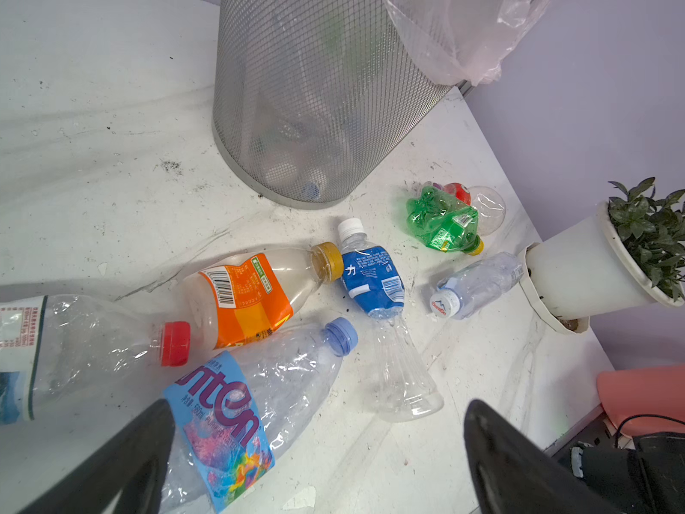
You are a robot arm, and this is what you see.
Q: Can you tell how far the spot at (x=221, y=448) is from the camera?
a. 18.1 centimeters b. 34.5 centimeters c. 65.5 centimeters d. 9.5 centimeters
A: a. 18.1 centimeters
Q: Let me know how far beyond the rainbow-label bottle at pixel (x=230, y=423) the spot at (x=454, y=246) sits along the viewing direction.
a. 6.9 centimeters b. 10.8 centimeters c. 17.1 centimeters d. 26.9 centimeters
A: d. 26.9 centimeters
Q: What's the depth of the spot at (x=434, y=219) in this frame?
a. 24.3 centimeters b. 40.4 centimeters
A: b. 40.4 centimeters
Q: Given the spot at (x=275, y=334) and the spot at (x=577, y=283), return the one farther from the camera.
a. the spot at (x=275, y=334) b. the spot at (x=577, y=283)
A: b. the spot at (x=577, y=283)
